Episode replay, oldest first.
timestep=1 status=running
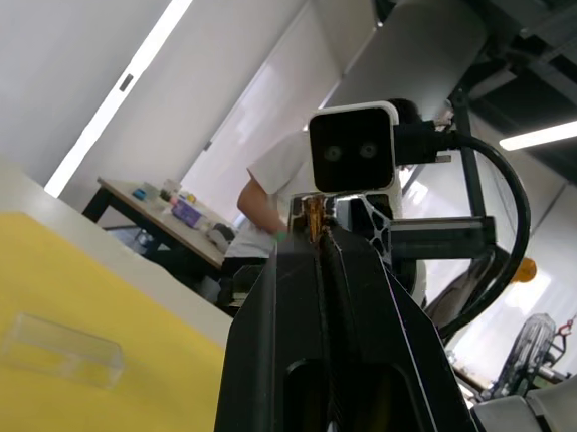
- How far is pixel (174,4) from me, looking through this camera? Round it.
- That's 129 centimetres.
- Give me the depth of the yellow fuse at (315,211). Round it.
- 10 centimetres from the camera.
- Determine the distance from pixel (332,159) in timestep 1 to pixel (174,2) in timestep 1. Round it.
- I get 133 centimetres.
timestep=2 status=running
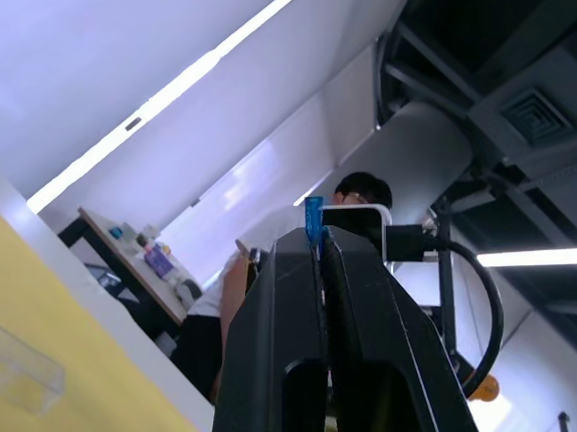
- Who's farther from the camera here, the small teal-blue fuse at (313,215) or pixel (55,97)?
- I'd go with pixel (55,97).
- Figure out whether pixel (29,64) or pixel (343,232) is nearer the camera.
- pixel (343,232)
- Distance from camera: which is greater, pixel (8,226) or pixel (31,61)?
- Farther: pixel (31,61)
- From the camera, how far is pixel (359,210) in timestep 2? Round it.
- Somewhere near 24 centimetres.
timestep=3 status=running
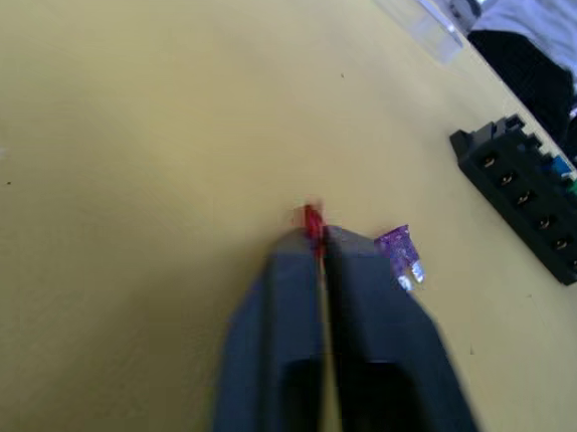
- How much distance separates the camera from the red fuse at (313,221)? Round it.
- Roughly 10 centimetres.
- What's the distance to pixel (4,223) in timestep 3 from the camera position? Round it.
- About 6 centimetres.
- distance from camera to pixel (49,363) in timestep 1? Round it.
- Estimated at 31 centimetres.
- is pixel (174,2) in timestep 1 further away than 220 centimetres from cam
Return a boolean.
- False
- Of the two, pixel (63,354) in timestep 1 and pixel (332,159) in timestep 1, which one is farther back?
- I'd go with pixel (63,354) in timestep 1.
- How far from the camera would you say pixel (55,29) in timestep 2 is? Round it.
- The camera is 84 centimetres from pixel (55,29) in timestep 2.
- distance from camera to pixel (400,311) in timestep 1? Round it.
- 7 centimetres or so.
